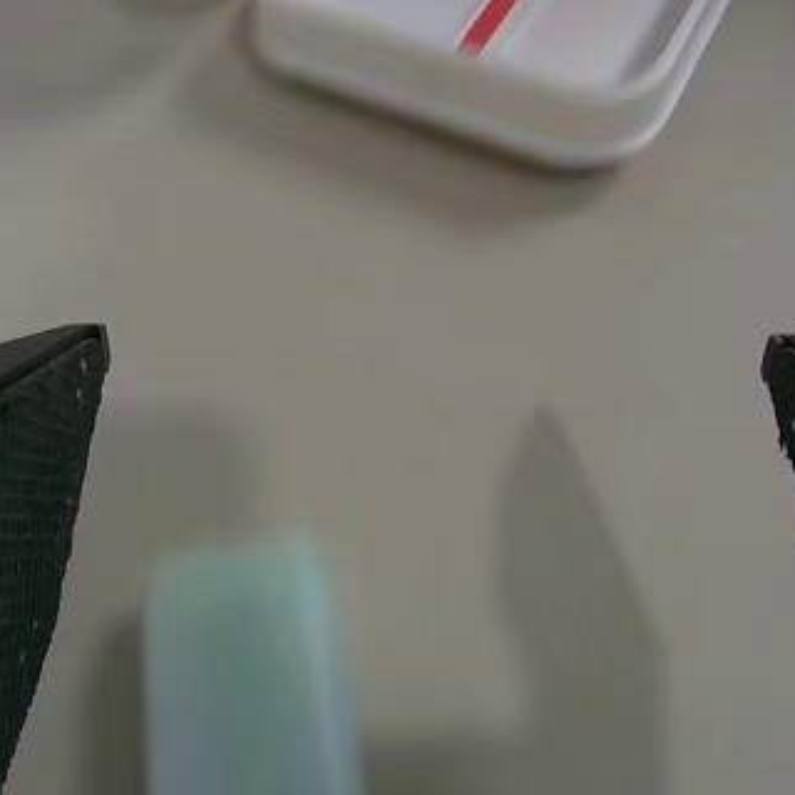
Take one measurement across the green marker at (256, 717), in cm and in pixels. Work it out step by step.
True size ~ 2.5 cm
Opposite edges: (143, 721), (354, 714)
Size in the image = sqrt((354 - 143)**2 + (721 - 714)**2) = 211 px
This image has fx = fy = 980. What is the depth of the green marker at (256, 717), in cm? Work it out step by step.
Distance = focal length * true size / size in the image = 980 * 2.5 / 211 = 11.6 cm
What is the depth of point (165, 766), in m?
0.109
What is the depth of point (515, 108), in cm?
18.2
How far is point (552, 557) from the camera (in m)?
0.137
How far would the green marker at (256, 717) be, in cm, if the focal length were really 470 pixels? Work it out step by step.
Distance = focal length * true size / size in the image = 470 * 2.5 / 211 = 5.6 cm
